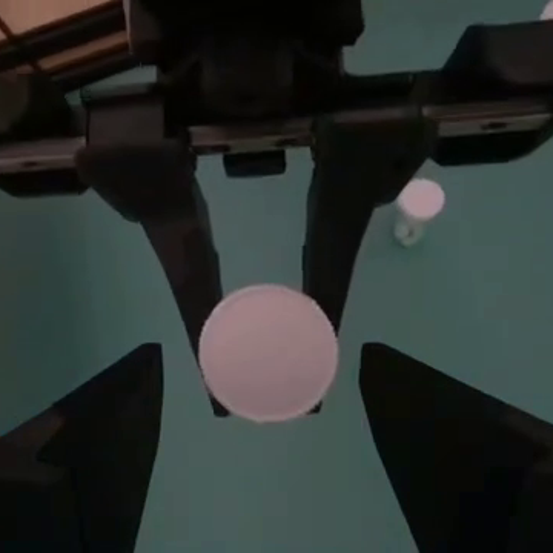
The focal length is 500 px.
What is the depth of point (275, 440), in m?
0.348
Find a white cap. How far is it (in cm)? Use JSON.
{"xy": [266, 352], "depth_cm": 9.4}
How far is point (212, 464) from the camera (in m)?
0.353
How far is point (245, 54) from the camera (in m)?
0.129
